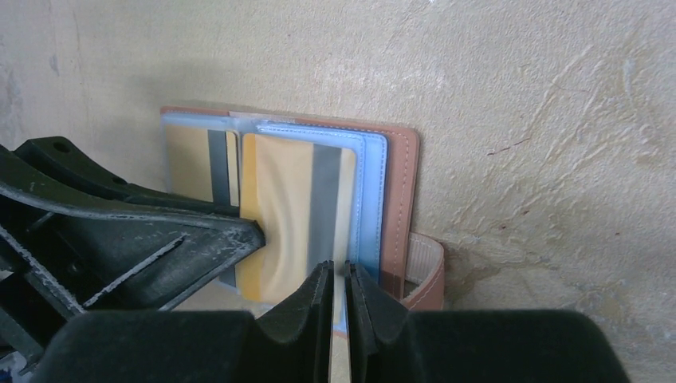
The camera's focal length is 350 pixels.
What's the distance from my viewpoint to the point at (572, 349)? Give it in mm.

31 millimeters

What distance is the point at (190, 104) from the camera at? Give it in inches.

7.9 inches

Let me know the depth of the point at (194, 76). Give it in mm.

194 millimeters

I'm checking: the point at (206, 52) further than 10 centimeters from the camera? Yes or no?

yes

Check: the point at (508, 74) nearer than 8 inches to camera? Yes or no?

yes

